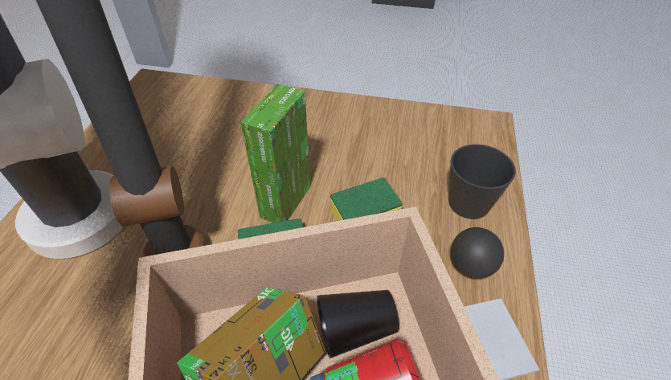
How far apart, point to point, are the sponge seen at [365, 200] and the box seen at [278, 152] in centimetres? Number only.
15.3
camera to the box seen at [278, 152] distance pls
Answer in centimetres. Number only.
51.4
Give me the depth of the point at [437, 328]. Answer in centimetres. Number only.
44.3
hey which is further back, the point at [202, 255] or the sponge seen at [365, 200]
sponge seen at [365, 200]
